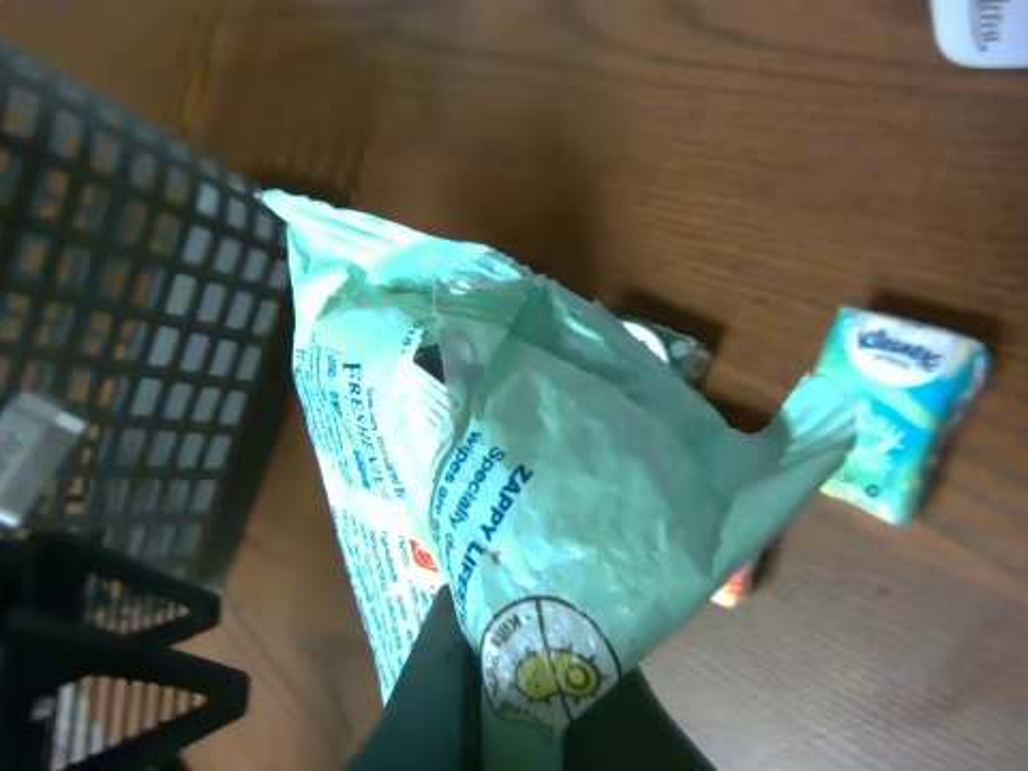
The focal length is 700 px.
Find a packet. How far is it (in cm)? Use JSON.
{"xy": [523, 493], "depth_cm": 7.5}
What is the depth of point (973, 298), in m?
0.277
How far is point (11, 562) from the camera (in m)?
0.251
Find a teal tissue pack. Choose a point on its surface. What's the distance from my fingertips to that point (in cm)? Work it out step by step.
Where the fingertips would meet: at (493, 637), depth ~ 9.5 cm
Teal tissue pack: at (898, 407), depth ~ 26.0 cm
Ahead = object depth - fingertip depth = 26.0 - 9.5 = 16.5 cm
Right of the fingertips ~ 15.2 cm
Down from the fingertips ~ -2.5 cm
Distance = sqrt(ahead**2 + right**2 + down**2) = sqrt(16.5**2 + 15.2**2 + (-2.5)**2) = 22.6 cm
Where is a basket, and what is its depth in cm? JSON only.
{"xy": [95, 322], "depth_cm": 42.4}
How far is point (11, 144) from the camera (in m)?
0.362
